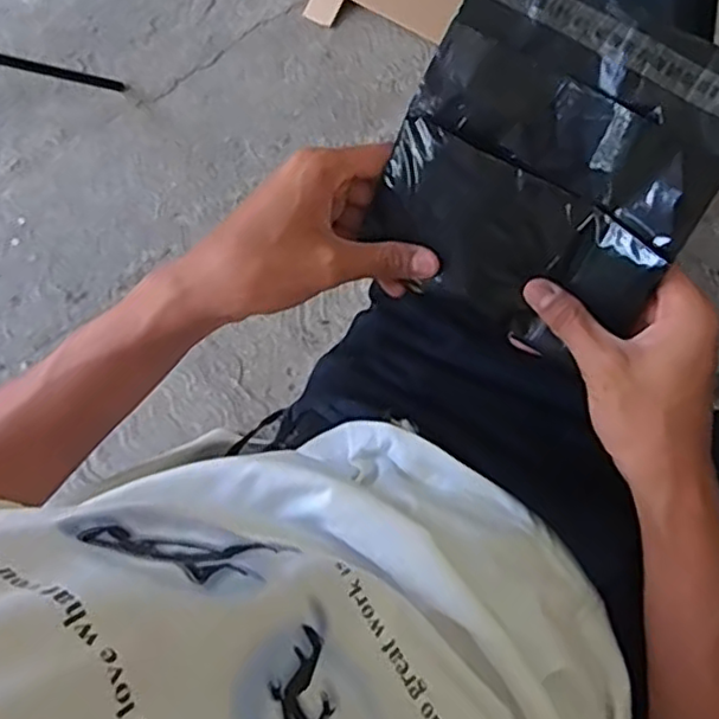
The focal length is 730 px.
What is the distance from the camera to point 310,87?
3.544 ft

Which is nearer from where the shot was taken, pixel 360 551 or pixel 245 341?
pixel 360 551

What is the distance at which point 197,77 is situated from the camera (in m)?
1.08

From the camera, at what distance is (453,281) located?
427 millimetres

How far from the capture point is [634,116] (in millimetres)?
360

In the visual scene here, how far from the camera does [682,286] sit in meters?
0.36

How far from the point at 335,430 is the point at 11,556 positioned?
0.682 feet

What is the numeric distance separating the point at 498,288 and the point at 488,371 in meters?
0.06

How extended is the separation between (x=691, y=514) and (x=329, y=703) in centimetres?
19.1

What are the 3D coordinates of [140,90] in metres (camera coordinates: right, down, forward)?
(-0.323, -0.403, 1.072)

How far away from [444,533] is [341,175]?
19.8 cm

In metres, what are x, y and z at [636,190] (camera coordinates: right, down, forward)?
(0.146, -0.089, 0.366)

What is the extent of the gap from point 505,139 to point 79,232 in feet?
2.76

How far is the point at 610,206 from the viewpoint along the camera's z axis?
37.3 centimetres

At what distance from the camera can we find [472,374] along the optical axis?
458 millimetres

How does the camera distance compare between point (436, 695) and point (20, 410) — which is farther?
point (20, 410)

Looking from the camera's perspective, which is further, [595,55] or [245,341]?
[245,341]

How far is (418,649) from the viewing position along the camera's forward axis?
1.135 feet

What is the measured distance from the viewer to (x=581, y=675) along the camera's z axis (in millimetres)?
399

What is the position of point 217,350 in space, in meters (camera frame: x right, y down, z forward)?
(-0.192, -0.019, 1.036)

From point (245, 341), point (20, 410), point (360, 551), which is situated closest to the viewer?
point (360, 551)

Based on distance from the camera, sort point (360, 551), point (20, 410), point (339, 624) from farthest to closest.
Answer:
point (20, 410) > point (360, 551) > point (339, 624)

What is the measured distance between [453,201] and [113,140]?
0.81 m
